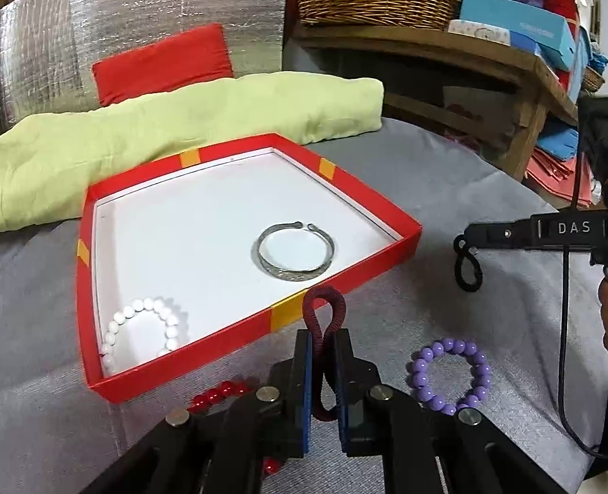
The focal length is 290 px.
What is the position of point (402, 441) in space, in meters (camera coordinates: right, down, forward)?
(0.022, 0.043, 0.051)

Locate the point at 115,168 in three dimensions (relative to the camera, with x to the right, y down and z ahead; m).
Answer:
(-0.228, -0.097, 0.285)

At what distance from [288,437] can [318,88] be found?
49.3cm

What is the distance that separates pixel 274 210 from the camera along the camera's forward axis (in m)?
0.279

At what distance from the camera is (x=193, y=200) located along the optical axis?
0.293 meters

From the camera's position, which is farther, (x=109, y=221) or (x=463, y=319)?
(x=109, y=221)

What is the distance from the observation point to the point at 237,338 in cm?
16.3

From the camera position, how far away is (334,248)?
23.0 centimetres

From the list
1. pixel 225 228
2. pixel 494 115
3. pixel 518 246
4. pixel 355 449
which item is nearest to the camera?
pixel 355 449

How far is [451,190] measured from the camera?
0.354 m

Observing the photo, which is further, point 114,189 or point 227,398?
point 114,189

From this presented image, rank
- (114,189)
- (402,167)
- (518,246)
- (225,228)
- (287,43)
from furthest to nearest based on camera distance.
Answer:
1. (287,43)
2. (402,167)
3. (114,189)
4. (225,228)
5. (518,246)

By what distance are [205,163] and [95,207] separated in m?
0.155

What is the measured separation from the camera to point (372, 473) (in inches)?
4.40

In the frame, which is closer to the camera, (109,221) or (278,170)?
(109,221)

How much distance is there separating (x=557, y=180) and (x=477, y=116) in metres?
0.512

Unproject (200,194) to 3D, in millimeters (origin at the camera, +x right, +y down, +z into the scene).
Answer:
(-114, -59, 302)

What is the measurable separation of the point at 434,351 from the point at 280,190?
225mm

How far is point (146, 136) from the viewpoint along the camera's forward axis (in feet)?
1.003

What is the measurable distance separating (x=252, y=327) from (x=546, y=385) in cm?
21.7

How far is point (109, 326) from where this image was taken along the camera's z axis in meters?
0.166

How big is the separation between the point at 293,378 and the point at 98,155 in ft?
1.108

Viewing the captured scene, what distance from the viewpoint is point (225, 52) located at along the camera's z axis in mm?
723
